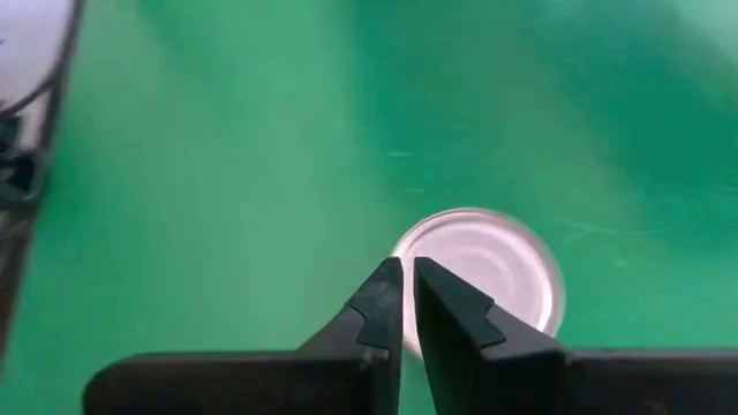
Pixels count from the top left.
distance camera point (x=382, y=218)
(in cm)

25.0 cm

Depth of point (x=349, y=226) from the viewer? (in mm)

250 mm

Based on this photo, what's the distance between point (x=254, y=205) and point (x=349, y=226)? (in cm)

7.2 cm

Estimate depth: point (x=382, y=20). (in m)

0.347 m

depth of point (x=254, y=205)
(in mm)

265 mm

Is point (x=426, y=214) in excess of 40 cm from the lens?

nope

